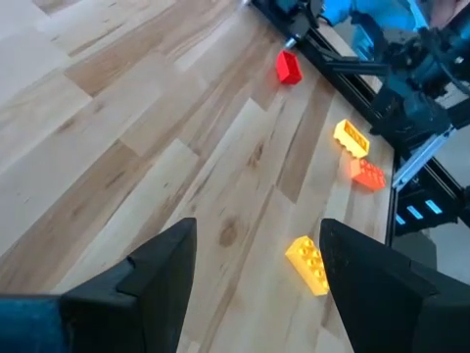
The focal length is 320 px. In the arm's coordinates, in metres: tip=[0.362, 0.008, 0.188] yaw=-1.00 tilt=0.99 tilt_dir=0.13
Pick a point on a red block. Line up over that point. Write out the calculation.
Red block: at (288, 68)
Where the gripper would land: (114, 302)
Error right in the image ~ 0.193 m
Error up in the image ~ 0.356 m
Image right, in the arm's axes = (cos(yaw), sin(yaw)) = (cos(-1.00), sin(-1.00)) = (0.540, -0.841)
Image up, in the arm's axes = (-sin(yaw), cos(yaw)) = (0.841, 0.540)
Move = error right * image right + error up * image up = 0.193 * (0.540, -0.841) + 0.356 * (0.841, 0.540) = (0.404, 0.030) m
Target = tip + move = (0.362, 0.008) + (0.404, 0.030) = (0.766, 0.038) m
Distance to move = sqrt(0.404**2 + 0.030**2) = 0.405 m
Lined up to begin with (within 0.02 m)? 0.405 >= 0.02, so no
